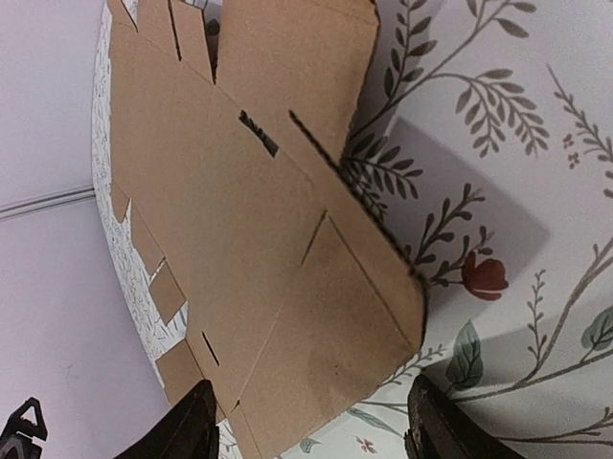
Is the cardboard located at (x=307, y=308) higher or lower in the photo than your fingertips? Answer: Higher.
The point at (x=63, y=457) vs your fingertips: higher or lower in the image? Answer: Lower.
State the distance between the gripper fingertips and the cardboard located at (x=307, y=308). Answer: 0.035 m.
